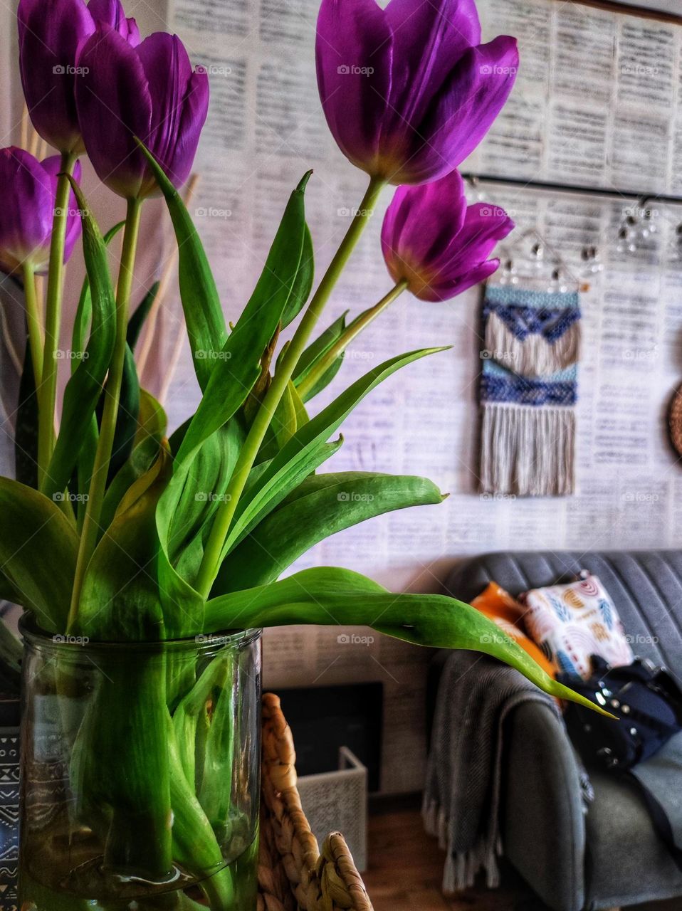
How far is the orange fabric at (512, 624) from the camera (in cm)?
203.9
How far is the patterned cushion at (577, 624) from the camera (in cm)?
202.1
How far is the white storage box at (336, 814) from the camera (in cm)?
183.8
